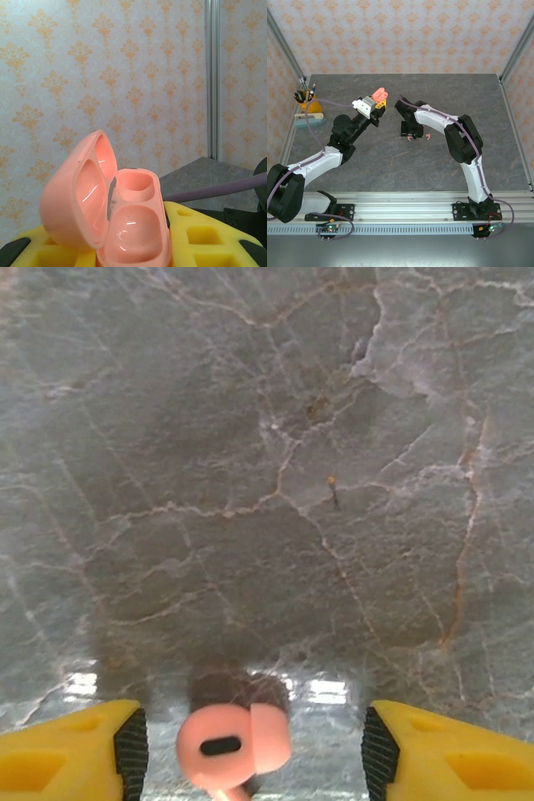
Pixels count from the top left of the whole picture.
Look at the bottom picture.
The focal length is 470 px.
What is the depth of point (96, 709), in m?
0.084
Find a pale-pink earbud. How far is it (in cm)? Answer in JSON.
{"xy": [225, 741], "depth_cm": 8.5}
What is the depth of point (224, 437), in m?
0.079
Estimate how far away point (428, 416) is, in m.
0.076
